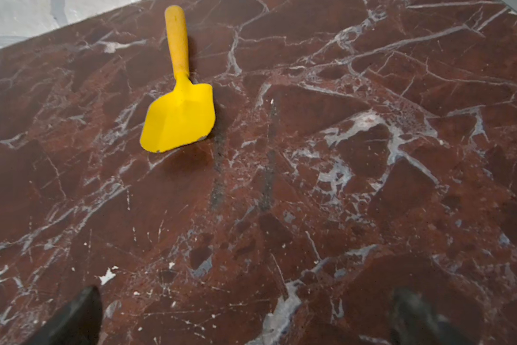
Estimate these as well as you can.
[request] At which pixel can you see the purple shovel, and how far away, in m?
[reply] not in this picture
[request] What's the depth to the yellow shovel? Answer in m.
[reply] around 0.298 metres
